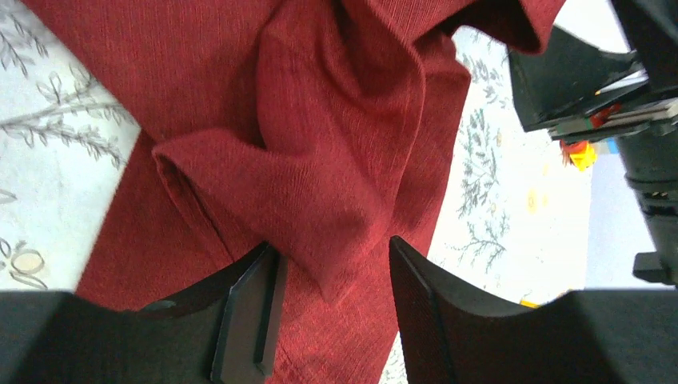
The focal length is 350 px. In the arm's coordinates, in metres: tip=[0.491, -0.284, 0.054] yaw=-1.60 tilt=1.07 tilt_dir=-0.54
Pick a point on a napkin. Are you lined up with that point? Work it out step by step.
Napkin: at (336, 201)
Going straight down, the gripper lands at: (335, 239)
Offset right in the picture ≈ -0.014 m
Offset up in the picture ≈ 0.017 m
Picture right, in the arm's axes = (cos(yaw), sin(yaw)) = (cos(-1.60), sin(-1.60)) = (-0.029, -1.000)
Picture up, in the arm's axes = (-sin(yaw), cos(yaw)) = (1.000, -0.029)
Move = offset right · picture right + offset up · picture up = -0.014 · (-0.029, -1.000) + 0.017 · (1.000, -0.029) = (0.017, 0.014) m
Target = tip + move = (0.491, -0.284) + (0.017, 0.014) = (0.508, -0.270) m
Distance to move = √(0.017² + 0.014²) = 0.022 m
Lined up (within 0.02 m)? 0.022 ≥ 0.02, so no
